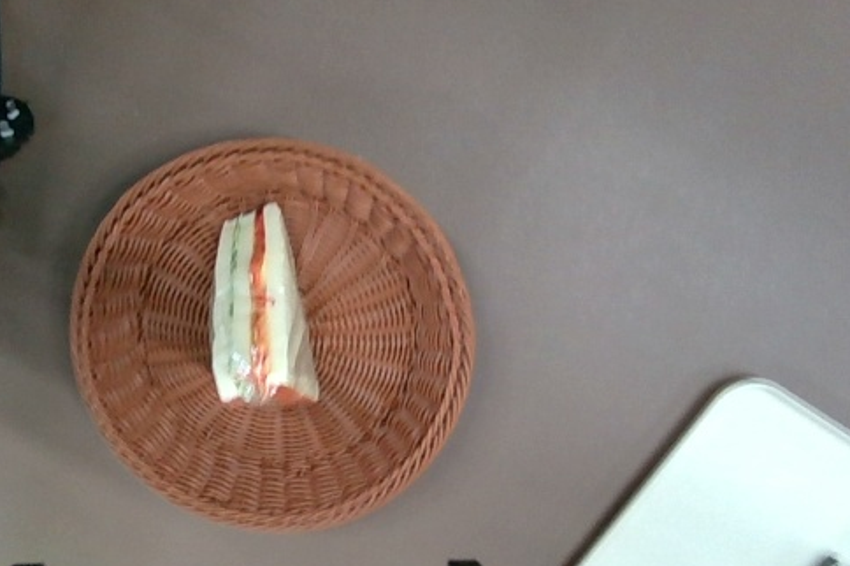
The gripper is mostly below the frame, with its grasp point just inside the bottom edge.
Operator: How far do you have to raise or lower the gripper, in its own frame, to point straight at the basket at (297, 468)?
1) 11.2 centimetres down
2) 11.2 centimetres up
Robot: 1
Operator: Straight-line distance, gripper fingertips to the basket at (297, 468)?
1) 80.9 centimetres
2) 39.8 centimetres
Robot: 2
